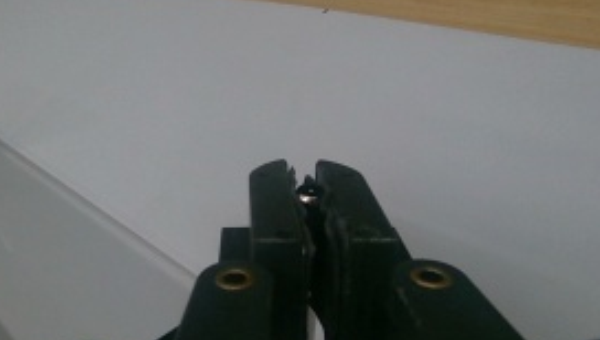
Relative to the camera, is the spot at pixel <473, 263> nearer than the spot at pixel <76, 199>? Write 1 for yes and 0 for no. 1
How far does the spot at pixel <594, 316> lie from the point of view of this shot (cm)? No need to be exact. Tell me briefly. Roughly 13 centimetres from the viewpoint.
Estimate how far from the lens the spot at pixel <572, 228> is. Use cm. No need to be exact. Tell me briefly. Roughly 14 centimetres.
